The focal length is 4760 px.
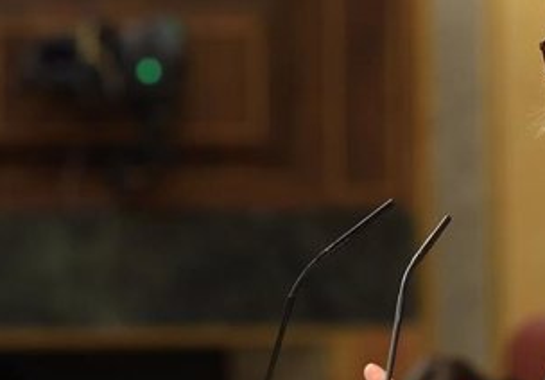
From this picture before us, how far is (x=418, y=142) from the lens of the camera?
12.8 m

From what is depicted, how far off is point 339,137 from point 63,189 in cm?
72

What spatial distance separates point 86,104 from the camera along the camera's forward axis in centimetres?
1191

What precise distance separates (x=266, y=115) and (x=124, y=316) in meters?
0.62

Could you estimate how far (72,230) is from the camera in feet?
39.1

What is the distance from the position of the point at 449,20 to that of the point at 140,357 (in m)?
1.27

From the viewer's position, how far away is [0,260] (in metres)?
11.9

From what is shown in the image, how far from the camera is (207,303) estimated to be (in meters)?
12.0

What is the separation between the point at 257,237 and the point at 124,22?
64 centimetres

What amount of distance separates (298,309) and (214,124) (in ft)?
1.70

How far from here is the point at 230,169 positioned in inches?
476

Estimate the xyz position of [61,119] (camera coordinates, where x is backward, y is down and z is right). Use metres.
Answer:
(-11.94, -0.18, -0.53)

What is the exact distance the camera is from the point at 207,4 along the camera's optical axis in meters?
12.1

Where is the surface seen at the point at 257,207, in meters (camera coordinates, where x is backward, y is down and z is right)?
(-12.03, 0.04, -0.04)

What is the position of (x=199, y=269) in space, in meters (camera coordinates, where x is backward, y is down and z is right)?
(-12.00, 0.20, -0.18)

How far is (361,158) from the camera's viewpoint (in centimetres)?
1209

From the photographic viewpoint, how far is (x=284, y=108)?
12107mm

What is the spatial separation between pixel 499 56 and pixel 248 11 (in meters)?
1.02
